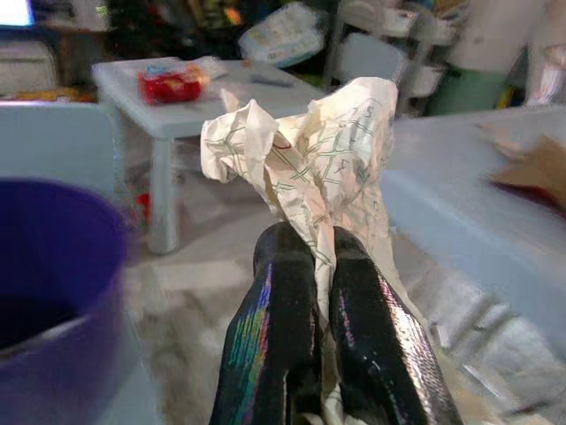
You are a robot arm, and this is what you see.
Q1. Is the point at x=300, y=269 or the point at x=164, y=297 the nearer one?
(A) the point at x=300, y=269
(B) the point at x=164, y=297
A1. (A)

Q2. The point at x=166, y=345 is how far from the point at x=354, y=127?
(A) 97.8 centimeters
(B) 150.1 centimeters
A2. (A)

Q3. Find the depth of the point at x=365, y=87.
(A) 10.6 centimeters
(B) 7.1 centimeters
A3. (A)

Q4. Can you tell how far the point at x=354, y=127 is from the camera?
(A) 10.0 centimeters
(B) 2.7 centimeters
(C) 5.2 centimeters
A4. (A)

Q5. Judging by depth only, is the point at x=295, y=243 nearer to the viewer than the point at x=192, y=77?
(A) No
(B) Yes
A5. (B)

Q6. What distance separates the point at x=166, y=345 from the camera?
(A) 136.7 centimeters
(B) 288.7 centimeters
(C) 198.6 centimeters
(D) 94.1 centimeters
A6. (D)

